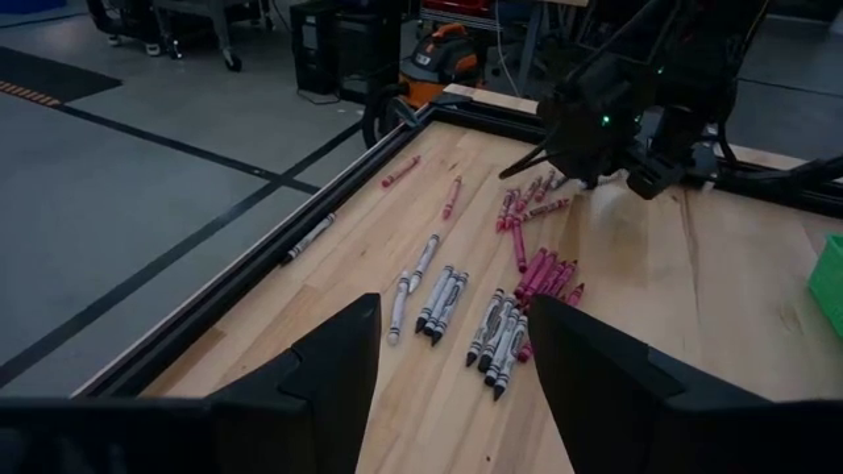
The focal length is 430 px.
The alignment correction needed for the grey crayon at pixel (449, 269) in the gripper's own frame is 1.4 cm right and 11.3 cm down.
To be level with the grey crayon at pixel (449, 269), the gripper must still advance 28.6 cm.
